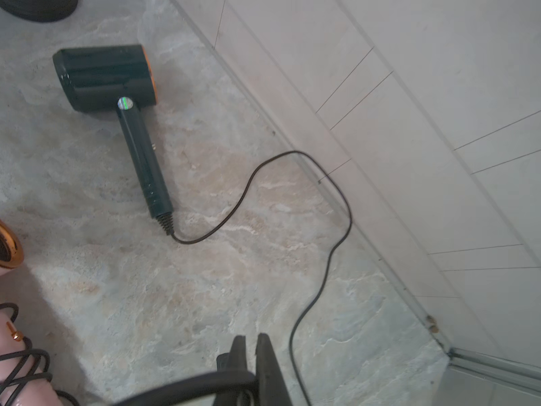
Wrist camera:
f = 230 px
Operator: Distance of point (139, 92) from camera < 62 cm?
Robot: yes
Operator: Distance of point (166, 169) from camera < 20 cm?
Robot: no
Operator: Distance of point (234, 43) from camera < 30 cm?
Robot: no
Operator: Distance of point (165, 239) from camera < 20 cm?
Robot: no
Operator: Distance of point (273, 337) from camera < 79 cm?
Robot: yes
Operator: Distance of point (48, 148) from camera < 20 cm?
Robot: no
